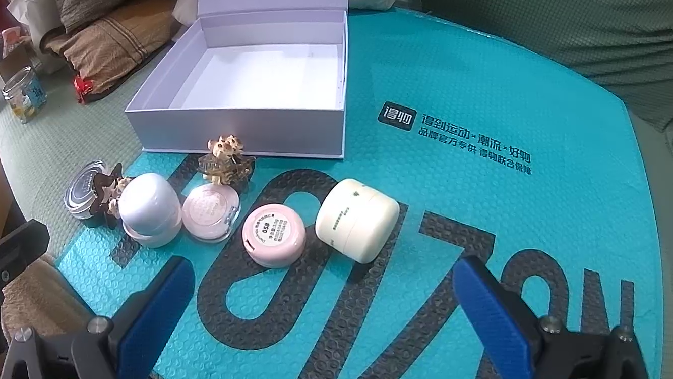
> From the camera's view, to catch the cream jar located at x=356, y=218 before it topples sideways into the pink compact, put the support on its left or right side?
left
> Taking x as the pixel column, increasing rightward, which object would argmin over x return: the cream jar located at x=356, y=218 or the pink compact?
the pink compact
